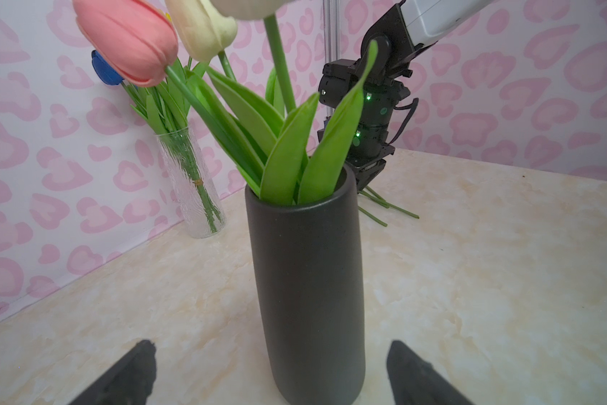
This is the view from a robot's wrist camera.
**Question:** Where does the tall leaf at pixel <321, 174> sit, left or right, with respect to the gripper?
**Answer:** right

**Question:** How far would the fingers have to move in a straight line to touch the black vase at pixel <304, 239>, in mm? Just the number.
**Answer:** 58

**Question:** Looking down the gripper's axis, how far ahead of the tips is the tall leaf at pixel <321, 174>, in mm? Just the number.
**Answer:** 58

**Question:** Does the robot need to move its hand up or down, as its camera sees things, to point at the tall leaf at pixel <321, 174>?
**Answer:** up

